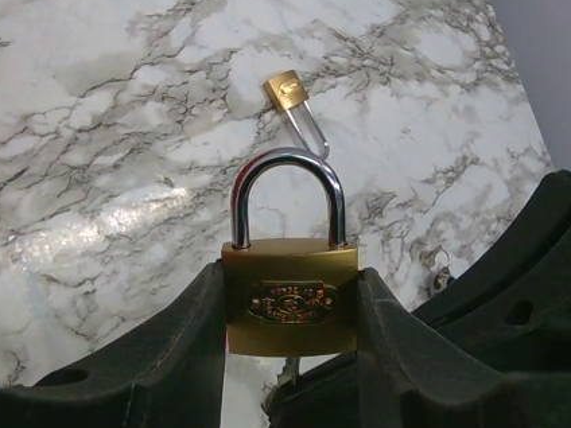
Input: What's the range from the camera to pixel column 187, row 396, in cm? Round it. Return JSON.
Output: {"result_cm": 9}
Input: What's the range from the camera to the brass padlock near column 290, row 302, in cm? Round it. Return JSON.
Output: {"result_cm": 14}
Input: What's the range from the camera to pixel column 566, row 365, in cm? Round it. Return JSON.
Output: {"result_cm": 15}
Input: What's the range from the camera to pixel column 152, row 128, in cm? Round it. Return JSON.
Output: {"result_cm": 34}
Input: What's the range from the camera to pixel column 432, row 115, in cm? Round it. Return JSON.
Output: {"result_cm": 52}
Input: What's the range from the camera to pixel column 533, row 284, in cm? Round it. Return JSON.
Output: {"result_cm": 15}
